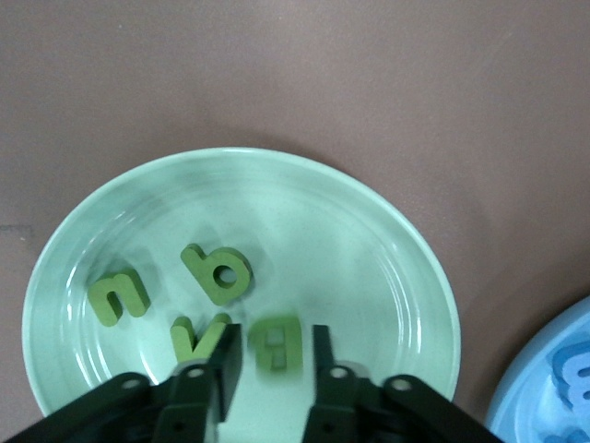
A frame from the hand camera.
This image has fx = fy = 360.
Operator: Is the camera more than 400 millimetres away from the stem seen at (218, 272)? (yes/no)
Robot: no
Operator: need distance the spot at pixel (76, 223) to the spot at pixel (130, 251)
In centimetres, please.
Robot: 3.0
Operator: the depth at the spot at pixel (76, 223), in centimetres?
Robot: 14.6
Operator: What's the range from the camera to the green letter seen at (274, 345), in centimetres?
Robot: 18.1
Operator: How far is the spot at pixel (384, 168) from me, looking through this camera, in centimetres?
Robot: 16.7
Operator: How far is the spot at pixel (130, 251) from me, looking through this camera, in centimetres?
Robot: 17.1
